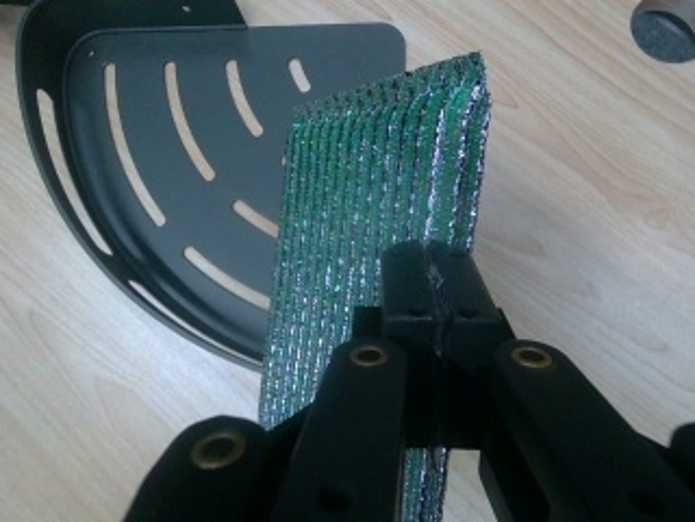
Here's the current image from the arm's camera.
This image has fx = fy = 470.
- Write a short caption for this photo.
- A black gripper holds a sparkly green pad above a wood-grain surface.
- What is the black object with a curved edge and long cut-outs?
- A slotted corner tray
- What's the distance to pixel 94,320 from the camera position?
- 28.7 cm
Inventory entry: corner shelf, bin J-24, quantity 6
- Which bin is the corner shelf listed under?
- The corner shelf is listed under bin J-24.
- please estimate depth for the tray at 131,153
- 30.1 cm
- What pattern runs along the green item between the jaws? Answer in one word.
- Stripes
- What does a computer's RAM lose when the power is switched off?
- The data stored in it
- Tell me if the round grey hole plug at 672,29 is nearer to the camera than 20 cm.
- no
